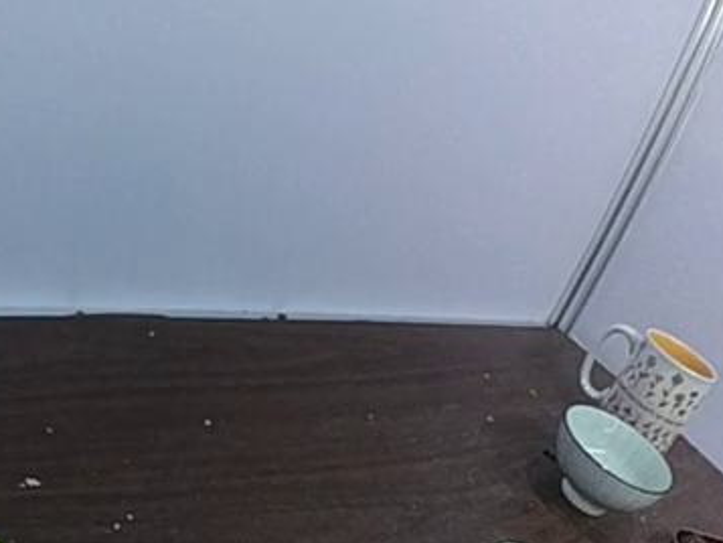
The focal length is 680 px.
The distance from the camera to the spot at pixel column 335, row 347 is 62.4cm.
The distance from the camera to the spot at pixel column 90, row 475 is 36.0cm.
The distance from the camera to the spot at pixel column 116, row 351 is 48.0cm.
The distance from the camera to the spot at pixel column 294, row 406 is 50.8cm.
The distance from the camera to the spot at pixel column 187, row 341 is 53.3cm.
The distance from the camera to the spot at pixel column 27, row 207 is 47.2cm.
